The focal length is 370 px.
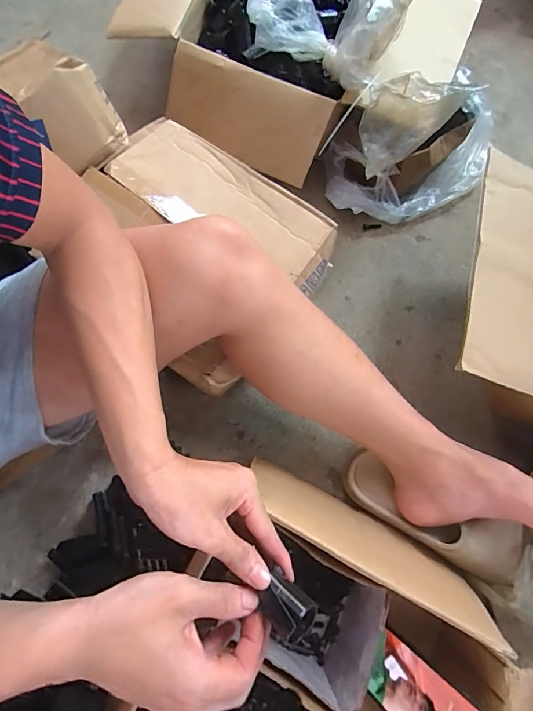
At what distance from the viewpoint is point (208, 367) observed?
1.481 feet

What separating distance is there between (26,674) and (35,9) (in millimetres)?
1038

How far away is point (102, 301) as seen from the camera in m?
0.31

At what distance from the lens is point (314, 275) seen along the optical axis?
1.608 feet

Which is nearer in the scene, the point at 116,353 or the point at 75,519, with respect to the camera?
the point at 116,353

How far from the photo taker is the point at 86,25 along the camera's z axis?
0.69 meters

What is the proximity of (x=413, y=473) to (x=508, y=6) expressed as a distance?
3.127 ft

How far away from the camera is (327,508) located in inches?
19.53

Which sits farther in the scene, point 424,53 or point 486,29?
point 486,29

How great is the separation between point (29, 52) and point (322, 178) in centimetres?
47.8

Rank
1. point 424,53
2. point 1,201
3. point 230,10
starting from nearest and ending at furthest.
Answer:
point 1,201 < point 424,53 < point 230,10

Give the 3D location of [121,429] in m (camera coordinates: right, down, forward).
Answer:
(-0.118, 0.055, 0.305)

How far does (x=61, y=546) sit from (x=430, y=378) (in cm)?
55.9

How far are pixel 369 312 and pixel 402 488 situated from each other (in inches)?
10.15

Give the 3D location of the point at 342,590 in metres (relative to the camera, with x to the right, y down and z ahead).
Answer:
(0.096, 0.295, 0.531)

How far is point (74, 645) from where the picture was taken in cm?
26.7

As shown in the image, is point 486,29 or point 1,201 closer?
point 1,201

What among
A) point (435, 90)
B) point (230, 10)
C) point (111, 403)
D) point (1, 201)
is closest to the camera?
point (1, 201)

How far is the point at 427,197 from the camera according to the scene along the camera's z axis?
1.969 ft

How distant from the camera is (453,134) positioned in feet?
1.86

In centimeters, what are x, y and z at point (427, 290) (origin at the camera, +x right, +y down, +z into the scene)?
(26.2, -11.5, 61.6)

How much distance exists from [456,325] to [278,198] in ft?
1.14

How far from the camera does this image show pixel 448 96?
0.42 metres
